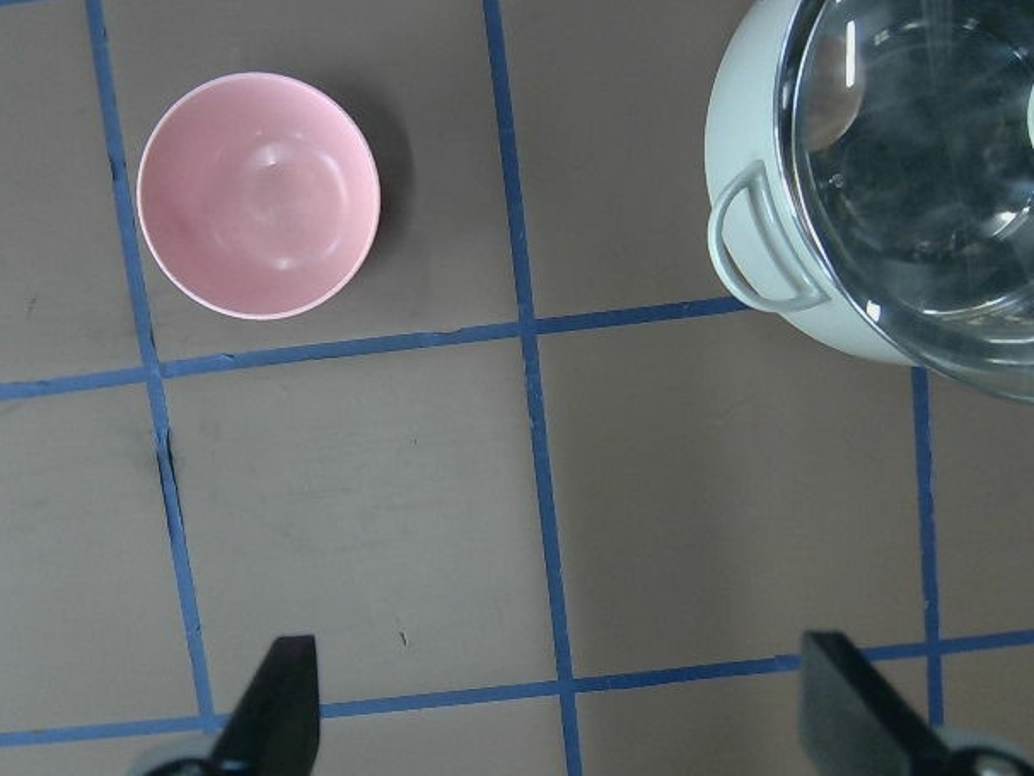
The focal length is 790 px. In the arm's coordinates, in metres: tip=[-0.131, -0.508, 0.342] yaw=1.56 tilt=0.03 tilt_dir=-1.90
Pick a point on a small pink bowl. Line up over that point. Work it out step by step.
Small pink bowl: pixel (258, 200)
Spot straight below the gripper: (528, 408)
Offset right in the image ≈ -0.163 m
Offset up in the image ≈ 0.131 m
Image right, in the arm's axes = (cos(yaw), sin(yaw)) = (cos(1.56), sin(1.56)) = (0.011, 1.000)
Image up, in the arm's axes = (-sin(yaw), cos(yaw)) = (-1.000, 0.011)
Move = offset right * image right + offset up * image up = -0.163 * (0.011, 1.000) + 0.131 * (-1.000, 0.011) = (-0.133, -0.162) m
New position = tip + move = (-0.131, -0.508) + (-0.133, -0.162) = (-0.264, -0.670) m
Length of the move = sqrt((-0.133)^2 + (-0.162)^2) = 0.210 m
Lined up already (within 0.02 m)? 0.210 >= 0.02, so no
